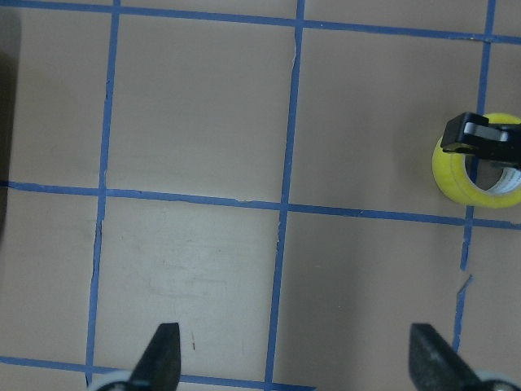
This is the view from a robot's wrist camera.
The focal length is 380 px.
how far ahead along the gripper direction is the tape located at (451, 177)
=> 11.7 inches
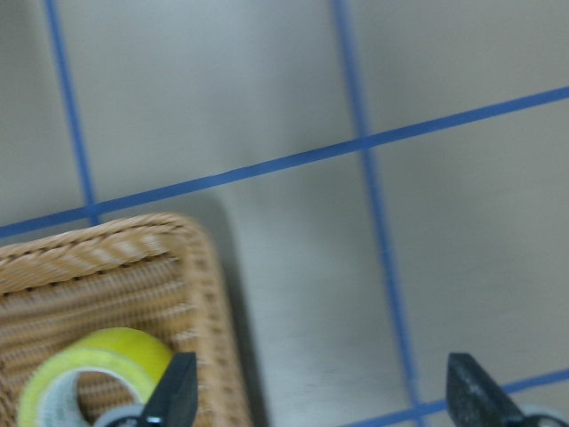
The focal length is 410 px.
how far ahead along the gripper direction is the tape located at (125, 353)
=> 5.5 inches
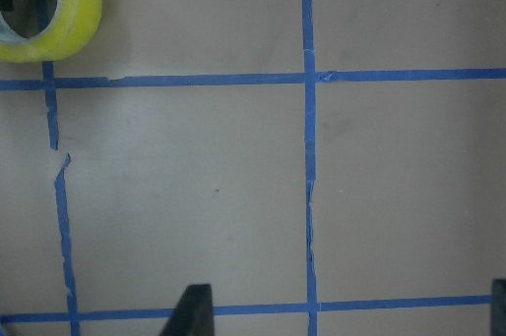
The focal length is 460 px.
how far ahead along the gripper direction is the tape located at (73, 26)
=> 9.0 inches
